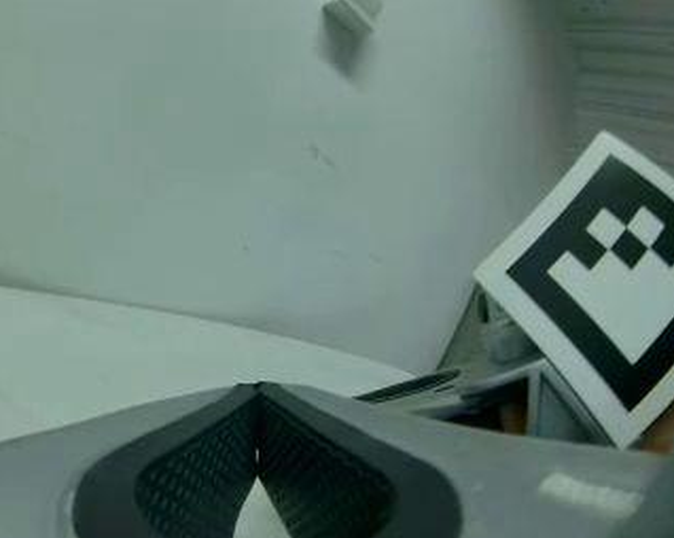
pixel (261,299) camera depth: 54.6 cm
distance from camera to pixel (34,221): 26.6 cm
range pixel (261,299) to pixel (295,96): 34.4 cm
